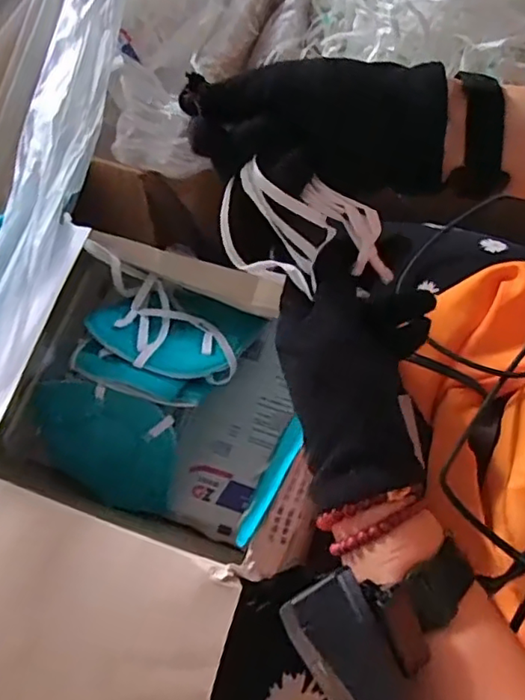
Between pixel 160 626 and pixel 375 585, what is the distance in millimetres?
179

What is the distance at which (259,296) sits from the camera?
0.46 m

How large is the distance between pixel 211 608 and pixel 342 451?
6.15 inches

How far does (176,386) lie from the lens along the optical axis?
47.9cm

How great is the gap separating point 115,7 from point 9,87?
0.16 meters

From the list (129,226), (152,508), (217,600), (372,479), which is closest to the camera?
(372,479)

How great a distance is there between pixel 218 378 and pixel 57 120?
22.4 cm

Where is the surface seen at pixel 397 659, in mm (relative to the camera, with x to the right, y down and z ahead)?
(62, 133, 261)

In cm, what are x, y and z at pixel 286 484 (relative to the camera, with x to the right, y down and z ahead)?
(2.1, 9.0, 41.4)

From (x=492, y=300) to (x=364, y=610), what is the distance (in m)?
0.29

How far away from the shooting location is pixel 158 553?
1.348ft

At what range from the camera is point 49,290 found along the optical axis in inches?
18.37

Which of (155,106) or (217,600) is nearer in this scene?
(217,600)

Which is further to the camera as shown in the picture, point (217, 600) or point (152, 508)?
point (152, 508)

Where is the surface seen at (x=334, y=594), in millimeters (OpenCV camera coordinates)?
(35, 107, 268)

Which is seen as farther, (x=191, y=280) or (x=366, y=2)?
(x=366, y=2)

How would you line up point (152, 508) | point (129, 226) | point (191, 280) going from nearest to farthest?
point (191, 280) → point (152, 508) → point (129, 226)

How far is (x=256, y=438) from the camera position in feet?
1.72

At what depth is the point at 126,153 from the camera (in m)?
0.54

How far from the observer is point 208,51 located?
23.19 inches

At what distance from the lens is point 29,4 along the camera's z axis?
48.7 cm

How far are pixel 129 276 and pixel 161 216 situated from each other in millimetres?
149

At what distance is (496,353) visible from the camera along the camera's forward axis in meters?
0.46
